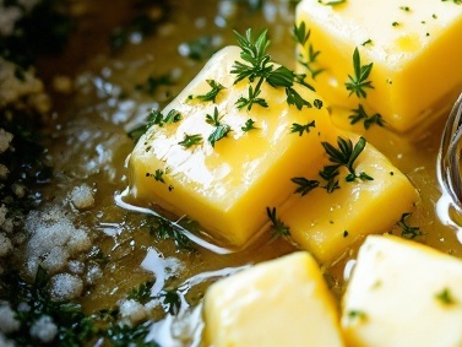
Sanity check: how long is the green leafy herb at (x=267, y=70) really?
1.8 centimetres
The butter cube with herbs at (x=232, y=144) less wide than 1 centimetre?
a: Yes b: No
b
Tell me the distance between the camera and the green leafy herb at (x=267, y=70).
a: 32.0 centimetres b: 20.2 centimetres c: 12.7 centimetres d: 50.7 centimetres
a
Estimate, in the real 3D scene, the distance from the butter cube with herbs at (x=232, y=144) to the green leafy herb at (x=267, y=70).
1.4 centimetres
